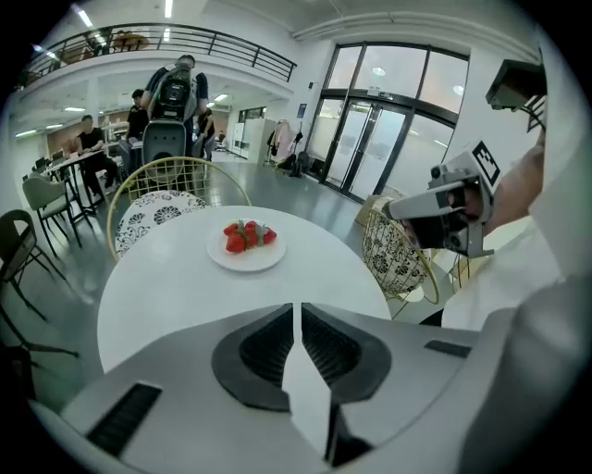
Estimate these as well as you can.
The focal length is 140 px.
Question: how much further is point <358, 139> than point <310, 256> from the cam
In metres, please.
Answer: 2.65

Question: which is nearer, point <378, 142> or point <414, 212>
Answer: point <414, 212>

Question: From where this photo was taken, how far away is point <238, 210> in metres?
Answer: 0.38

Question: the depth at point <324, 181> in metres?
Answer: 3.97

